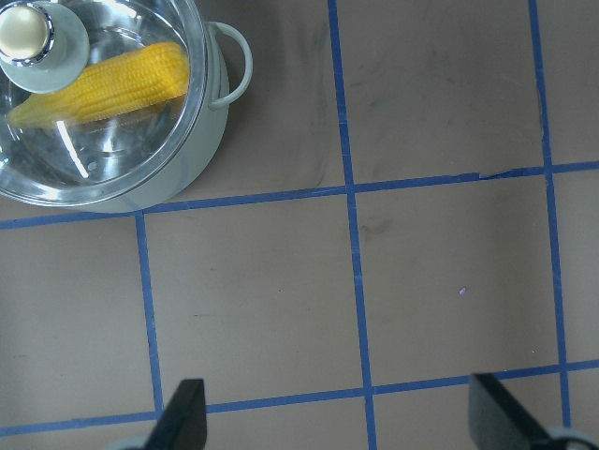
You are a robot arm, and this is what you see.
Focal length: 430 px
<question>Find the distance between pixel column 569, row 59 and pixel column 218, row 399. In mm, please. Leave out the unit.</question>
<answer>573</answer>
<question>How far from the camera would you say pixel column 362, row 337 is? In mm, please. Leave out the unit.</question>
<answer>508</answer>
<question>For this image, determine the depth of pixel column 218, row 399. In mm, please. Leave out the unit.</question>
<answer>504</answer>
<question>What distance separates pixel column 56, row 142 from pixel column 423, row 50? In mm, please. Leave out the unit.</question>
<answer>405</answer>
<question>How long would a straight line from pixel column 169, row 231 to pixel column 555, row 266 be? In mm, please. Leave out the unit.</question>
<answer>456</answer>
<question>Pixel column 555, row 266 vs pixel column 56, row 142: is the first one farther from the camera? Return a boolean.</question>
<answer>True</answer>
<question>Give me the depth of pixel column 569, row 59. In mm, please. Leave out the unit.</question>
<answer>506</answer>
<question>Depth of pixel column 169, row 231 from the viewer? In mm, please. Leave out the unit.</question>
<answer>496</answer>
